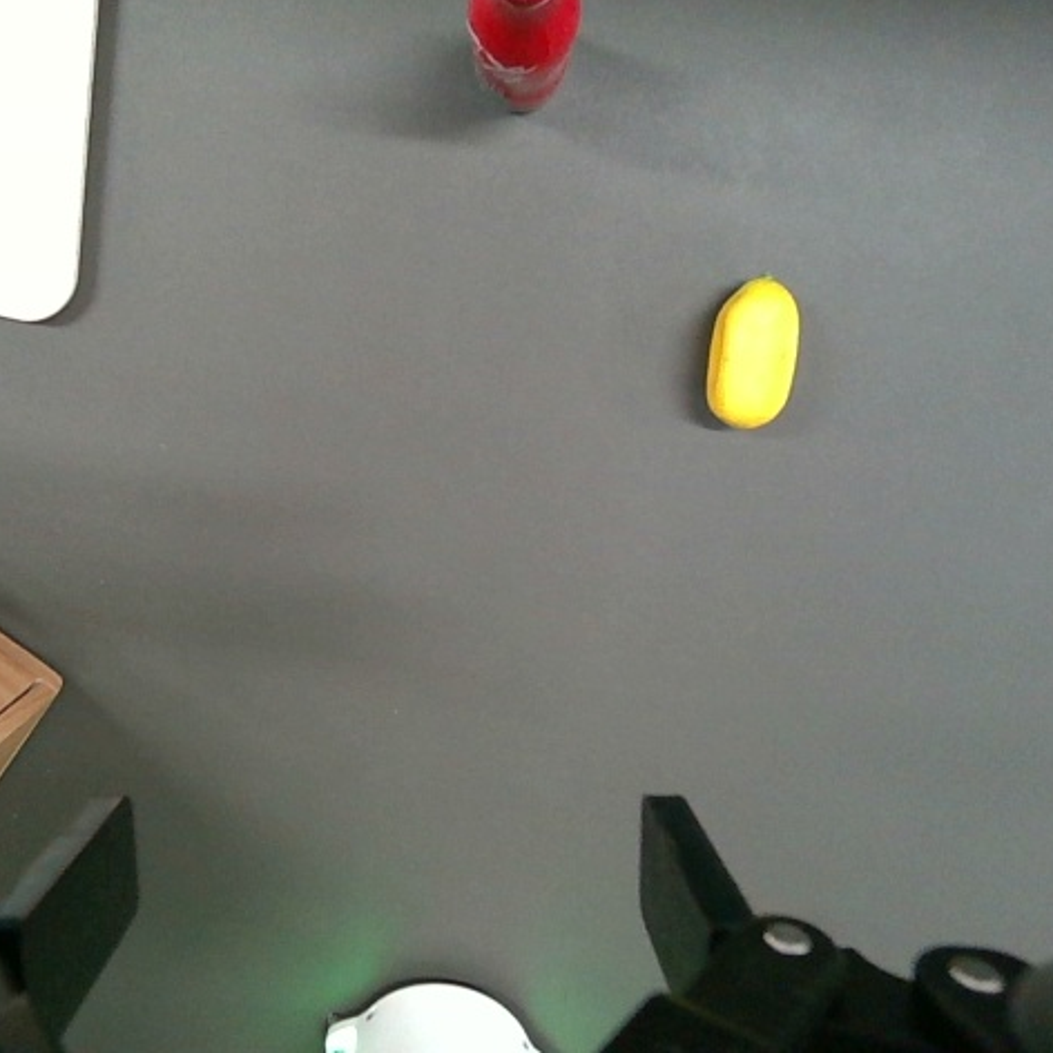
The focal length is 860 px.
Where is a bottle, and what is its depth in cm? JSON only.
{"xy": [523, 21], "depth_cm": 36.0}
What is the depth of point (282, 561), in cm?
59.3
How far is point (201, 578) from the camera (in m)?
0.601
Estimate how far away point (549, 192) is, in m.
0.514
